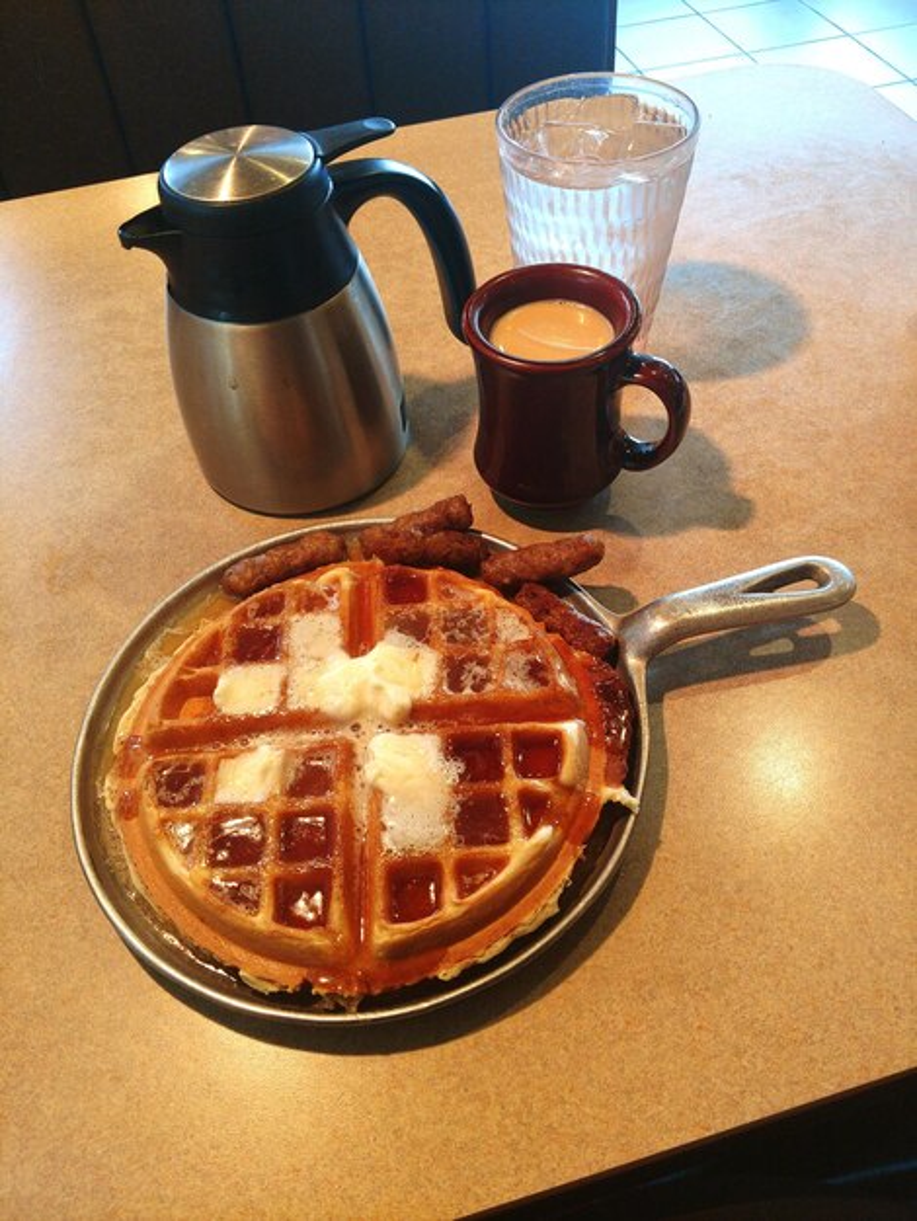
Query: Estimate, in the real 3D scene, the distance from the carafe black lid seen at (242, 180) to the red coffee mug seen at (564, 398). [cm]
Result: 16.3
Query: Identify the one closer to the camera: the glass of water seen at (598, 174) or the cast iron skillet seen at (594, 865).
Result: cast iron skillet
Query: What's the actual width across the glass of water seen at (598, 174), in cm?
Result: 9.8
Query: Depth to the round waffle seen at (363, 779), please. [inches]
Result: 22.1
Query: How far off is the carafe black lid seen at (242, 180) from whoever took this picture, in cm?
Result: 59.3
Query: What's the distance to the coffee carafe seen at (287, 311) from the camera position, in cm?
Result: 62.4
